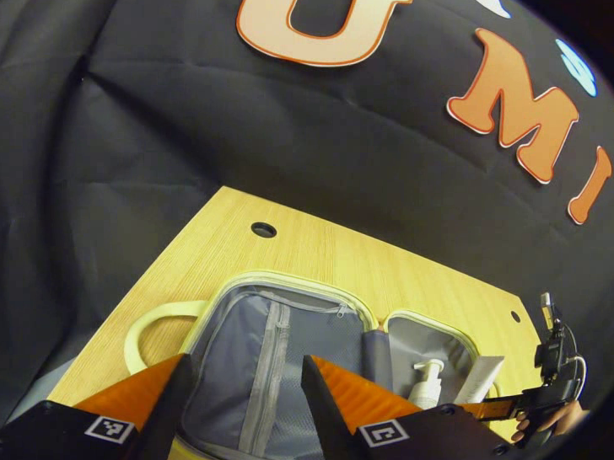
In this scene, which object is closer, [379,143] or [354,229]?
[379,143]

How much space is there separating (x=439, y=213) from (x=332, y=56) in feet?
1.59

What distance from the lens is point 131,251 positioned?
667 mm

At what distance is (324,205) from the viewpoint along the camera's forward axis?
678 mm

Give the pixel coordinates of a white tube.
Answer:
(482, 379)

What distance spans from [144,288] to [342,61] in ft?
1.93

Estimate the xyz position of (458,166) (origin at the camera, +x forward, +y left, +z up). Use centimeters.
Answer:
(55.1, -36.4, 17.1)

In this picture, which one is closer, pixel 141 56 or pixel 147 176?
pixel 141 56

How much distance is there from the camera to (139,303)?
32.5 centimetres

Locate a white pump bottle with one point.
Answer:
[428, 383]

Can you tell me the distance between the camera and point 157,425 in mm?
63

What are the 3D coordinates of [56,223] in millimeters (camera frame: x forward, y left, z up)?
(489, 655, 34)

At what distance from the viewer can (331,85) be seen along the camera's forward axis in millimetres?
473

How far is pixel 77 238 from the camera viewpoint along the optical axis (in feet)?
1.85

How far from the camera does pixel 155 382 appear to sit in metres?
0.09

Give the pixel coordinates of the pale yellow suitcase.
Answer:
[293,284]

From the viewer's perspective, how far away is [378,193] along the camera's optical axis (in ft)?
2.07

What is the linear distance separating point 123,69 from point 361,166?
60.5cm

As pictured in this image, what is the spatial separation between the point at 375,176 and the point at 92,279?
2.934ft
